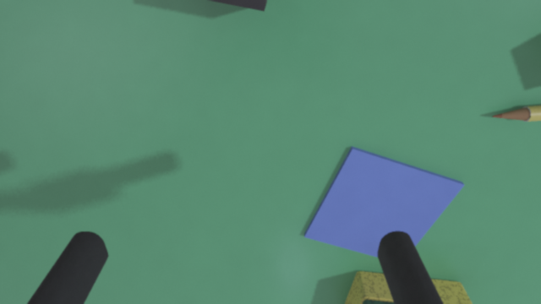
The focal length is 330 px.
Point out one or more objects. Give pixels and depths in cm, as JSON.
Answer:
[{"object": "tile", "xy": [379, 202], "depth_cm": 26.9}]

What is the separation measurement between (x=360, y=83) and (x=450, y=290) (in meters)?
0.221

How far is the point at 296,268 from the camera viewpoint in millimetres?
318

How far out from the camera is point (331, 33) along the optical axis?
208 millimetres

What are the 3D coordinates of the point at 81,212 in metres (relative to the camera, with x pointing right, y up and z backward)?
(-0.164, -0.053, -0.290)

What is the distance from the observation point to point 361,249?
0.297 metres

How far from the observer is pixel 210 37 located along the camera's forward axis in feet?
0.693

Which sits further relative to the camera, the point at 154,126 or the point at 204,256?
the point at 204,256

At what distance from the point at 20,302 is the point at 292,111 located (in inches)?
14.37

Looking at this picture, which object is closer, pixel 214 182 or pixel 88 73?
pixel 88 73

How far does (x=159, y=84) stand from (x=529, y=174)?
0.284 m

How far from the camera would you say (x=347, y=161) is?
251 millimetres

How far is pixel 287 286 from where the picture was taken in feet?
1.091

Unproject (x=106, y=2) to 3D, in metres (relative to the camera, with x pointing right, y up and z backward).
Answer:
(-0.100, 0.091, -0.203)

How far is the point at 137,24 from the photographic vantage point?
209 mm

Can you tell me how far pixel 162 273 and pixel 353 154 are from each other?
8.66 inches

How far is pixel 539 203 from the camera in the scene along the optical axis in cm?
27.0

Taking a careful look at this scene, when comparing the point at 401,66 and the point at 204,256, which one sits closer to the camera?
the point at 401,66
